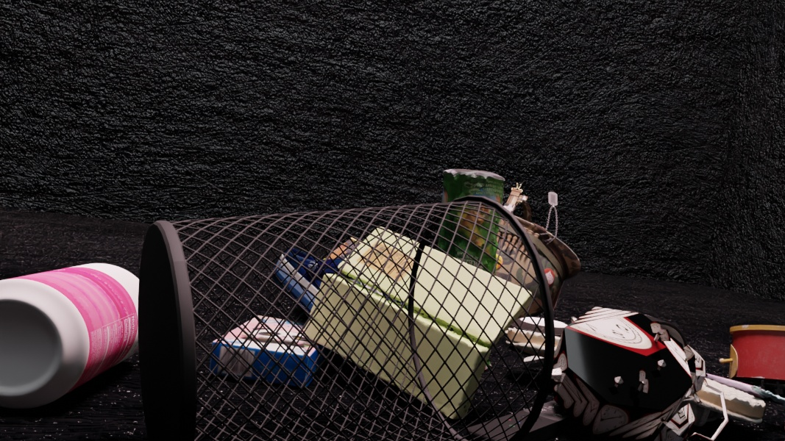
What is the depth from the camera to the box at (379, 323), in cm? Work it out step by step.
Edges: (322, 277), (485, 368)
Real size across the line of sight ≈ 17.0 cm
Apparent size = √((485 − 322)² + (368 − 277)²) = 187 px
Focal length ≈ 680 px
Distance = focal length × real size / apparent size = 680 × 17.0 / 187 = 61.8 cm
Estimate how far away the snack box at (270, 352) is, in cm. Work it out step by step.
Edges: (213, 342), (319, 356)
Real size across the line of sight ≈ 10.5 cm
Apparent size = √((319 − 213)² + (356 − 342)²) = 107 px
Distance = focal length × real size / apparent size = 680 × 10.5 / 107 = 66.7 cm
